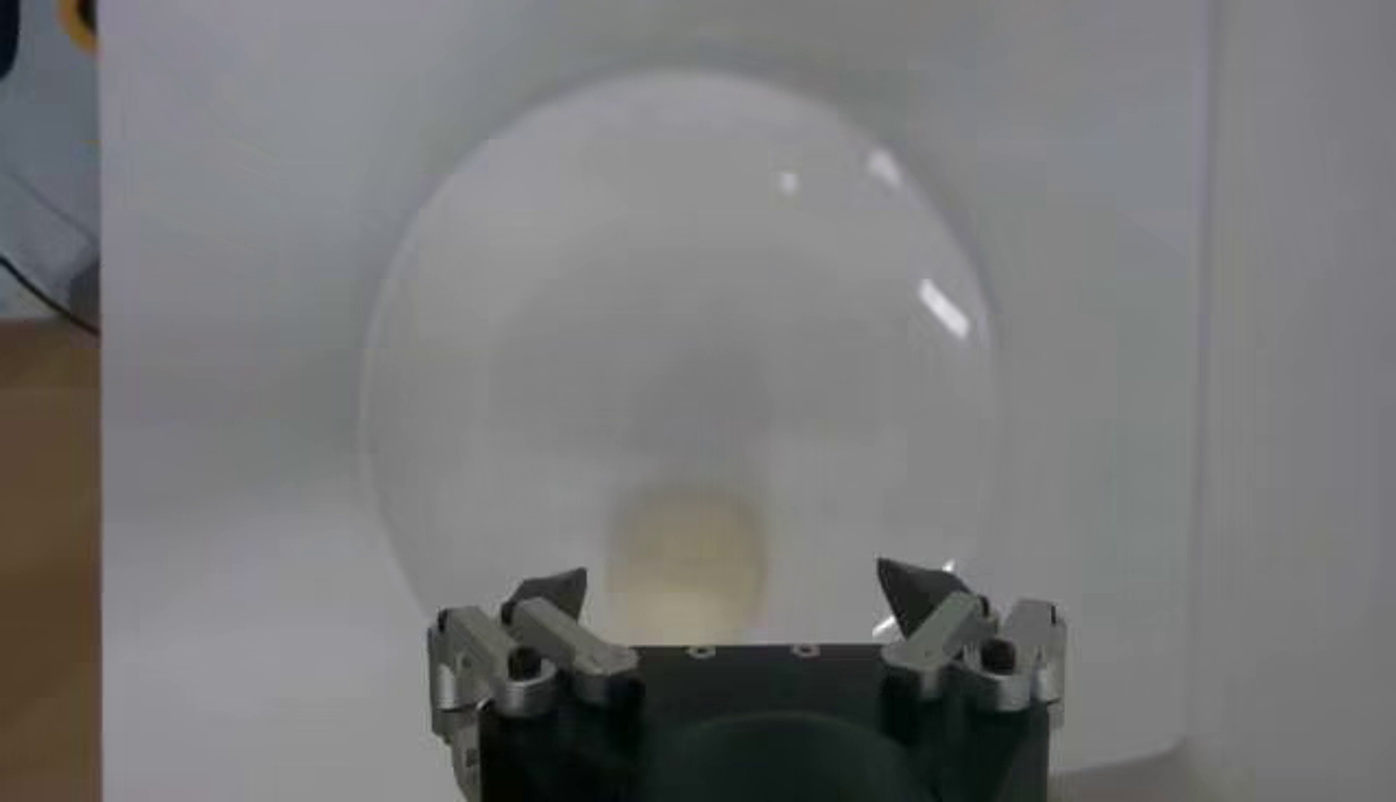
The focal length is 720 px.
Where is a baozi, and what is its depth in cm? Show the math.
Location: (686, 561)
Edge pixels: (607, 566), (766, 566)
Size in the image = 766 - 607 = 159 px
Actual size ≈ 8.0 cm
Distance = focal length * actual size / size in the image = 720 * 8.0 / 159 = 36.2 cm
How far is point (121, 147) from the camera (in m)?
0.287
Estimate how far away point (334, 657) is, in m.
0.314
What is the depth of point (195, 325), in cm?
29.6
